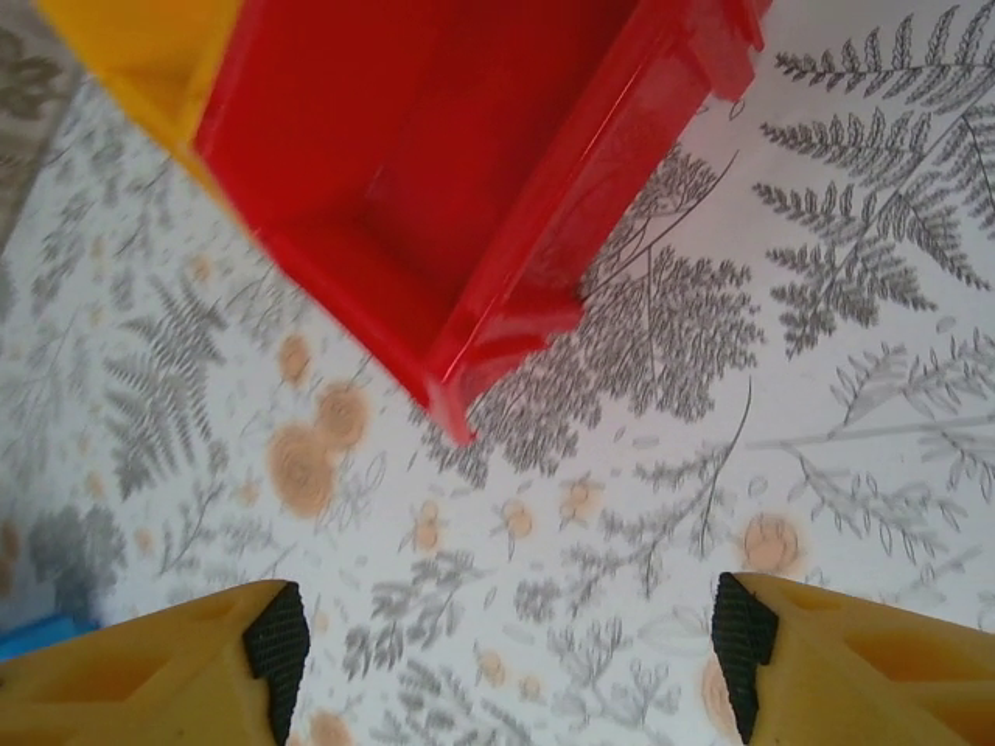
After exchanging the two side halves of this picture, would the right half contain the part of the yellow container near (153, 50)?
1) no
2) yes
2) yes
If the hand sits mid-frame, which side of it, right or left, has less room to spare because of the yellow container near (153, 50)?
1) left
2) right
1) left
